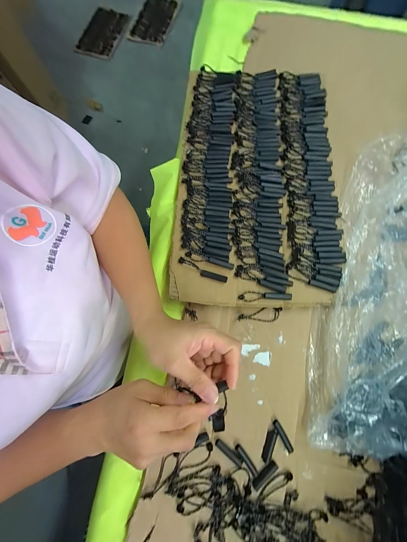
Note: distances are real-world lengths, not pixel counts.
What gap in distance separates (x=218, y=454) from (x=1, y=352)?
0.884 feet

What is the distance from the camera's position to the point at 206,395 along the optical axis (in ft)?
0.735

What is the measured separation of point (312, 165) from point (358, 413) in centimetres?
35.0

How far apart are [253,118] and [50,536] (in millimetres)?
2158

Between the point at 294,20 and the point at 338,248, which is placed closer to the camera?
the point at 338,248

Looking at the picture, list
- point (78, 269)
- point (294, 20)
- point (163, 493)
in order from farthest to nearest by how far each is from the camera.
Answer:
point (294, 20), point (163, 493), point (78, 269)

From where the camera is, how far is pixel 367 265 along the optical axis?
0.335 m

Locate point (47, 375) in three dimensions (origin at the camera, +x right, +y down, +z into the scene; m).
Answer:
(-0.149, 0.099, 0.220)

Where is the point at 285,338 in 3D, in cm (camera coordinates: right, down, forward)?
(11.5, 9.5, 32.4)

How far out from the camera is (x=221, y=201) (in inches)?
14.21

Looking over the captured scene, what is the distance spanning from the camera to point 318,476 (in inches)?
11.29

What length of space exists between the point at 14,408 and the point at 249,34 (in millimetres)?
699

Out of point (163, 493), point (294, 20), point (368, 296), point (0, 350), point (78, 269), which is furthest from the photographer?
point (294, 20)

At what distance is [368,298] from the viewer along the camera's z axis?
0.323 meters

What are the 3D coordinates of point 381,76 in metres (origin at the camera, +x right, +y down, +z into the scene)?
(0.399, -0.436, 0.518)

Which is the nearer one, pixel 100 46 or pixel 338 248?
pixel 338 248

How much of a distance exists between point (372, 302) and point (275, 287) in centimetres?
13.8

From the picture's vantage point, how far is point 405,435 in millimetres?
266

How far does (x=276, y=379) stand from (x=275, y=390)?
0.046ft

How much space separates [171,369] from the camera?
0.734 ft

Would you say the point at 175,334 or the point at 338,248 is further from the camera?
the point at 338,248

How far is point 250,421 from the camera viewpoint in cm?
30.3

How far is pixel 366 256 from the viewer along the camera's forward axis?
1.130 feet
